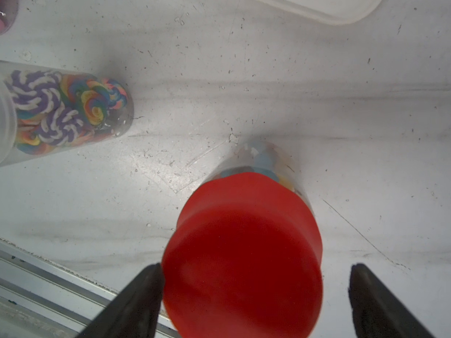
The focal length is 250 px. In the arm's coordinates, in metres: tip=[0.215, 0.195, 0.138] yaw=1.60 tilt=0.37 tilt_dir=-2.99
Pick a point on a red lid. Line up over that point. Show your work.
Red lid: pixel (243, 260)
Going straight down, the gripper lands at: (257, 277)
Error right in the picture ≈ -0.004 m
Error up in the picture ≈ 0.014 m
Picture right, in the arm's axes = (cos(yaw), sin(yaw)) = (cos(1.60), sin(1.60)) = (-0.029, 1.000)
Picture up, in the arm's axes = (-sin(yaw), cos(yaw)) = (-1.000, -0.029)
Move = error right × picture right + error up × picture up = -0.004 × (-0.029, 1.000) + 0.014 × (-1.000, -0.029) = (-0.014, -0.004) m
Target = tip + move = (0.215, 0.195) + (-0.014, -0.004) = (0.201, 0.191) m
Distance to move = √((-0.014)² + (-0.004)²) = 0.015 m
Lined up before moving (within 0.02 m)? 0.015 < 0.02, so yes
